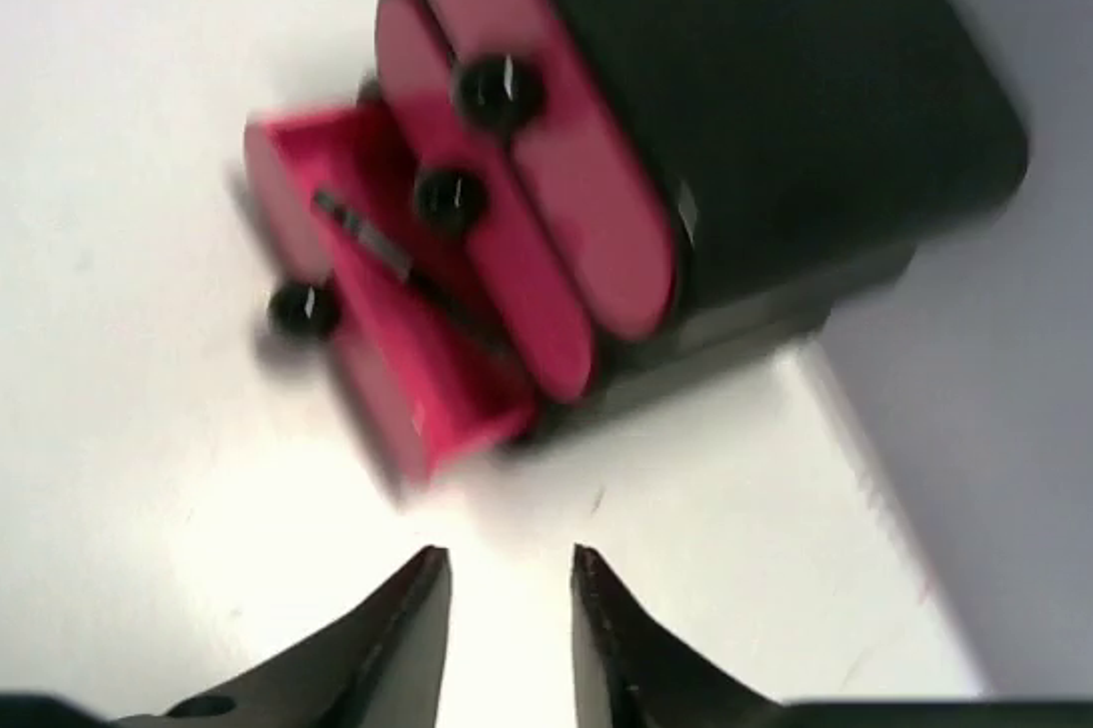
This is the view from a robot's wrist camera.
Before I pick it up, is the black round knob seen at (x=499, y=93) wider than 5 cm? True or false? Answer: false
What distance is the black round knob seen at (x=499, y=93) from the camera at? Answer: 24.7 cm
